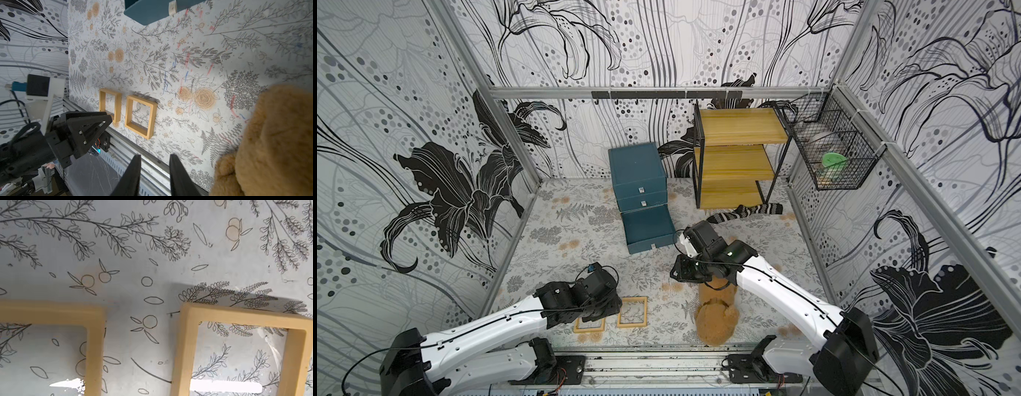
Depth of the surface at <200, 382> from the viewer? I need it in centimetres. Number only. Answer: 17.0
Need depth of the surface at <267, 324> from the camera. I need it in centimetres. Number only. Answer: 14.8
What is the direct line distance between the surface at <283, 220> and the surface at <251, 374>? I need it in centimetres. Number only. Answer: 10.4
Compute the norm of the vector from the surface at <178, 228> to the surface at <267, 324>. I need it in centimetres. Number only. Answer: 7.8
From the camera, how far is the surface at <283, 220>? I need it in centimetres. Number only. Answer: 16.2
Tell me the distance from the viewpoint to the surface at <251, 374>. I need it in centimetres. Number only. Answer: 17.3
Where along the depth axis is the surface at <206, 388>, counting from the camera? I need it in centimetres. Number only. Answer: 17.1
